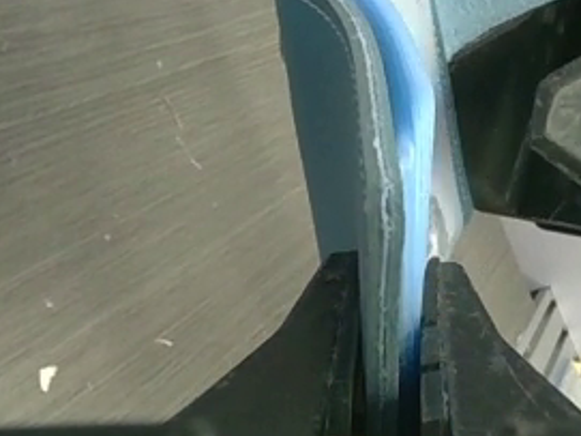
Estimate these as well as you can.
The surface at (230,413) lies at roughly 8.7 centimeters from the camera.
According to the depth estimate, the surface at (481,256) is 73.4 centimeters from the camera.
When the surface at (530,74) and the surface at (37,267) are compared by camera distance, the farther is the surface at (37,267).
